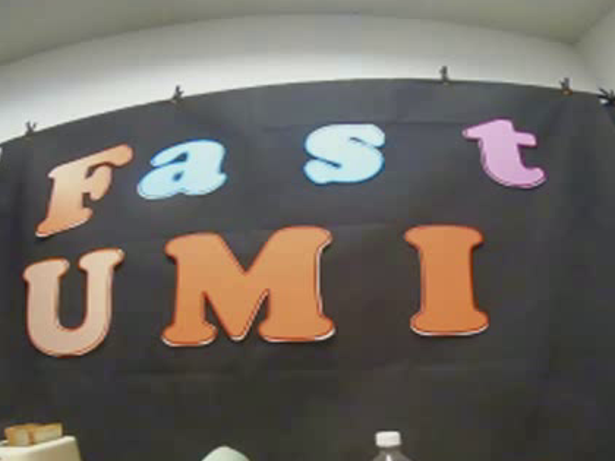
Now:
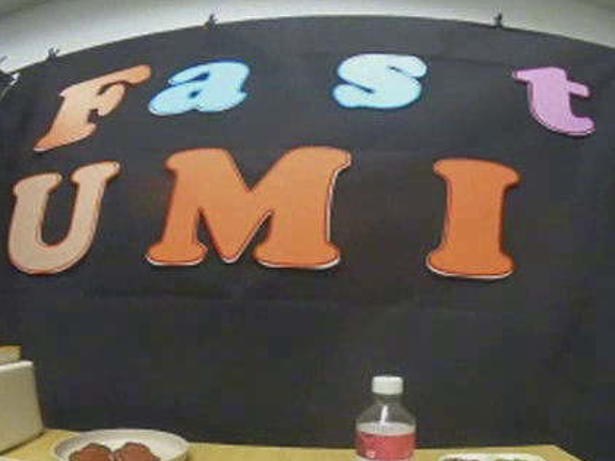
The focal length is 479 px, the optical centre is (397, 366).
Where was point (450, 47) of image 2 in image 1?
[403, 109]
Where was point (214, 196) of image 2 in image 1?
[214, 280]
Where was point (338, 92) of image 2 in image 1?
[309, 169]
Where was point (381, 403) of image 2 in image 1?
[385, 453]
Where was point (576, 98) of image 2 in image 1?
[524, 149]
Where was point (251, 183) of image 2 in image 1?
[245, 266]
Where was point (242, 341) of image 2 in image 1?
[258, 408]
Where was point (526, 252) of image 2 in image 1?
[497, 306]
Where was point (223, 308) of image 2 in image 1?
[238, 381]
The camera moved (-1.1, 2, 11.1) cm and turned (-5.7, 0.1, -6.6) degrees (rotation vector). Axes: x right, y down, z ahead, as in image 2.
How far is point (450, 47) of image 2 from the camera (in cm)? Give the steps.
Match in image 1: (403, 109)
Lens distortion: too large to triangulate
Depth ≈ 77.8 cm
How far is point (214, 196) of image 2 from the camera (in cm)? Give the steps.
Match in image 1: (214, 280)
Lens distortion: too large to triangulate
Depth ≈ 75.9 cm
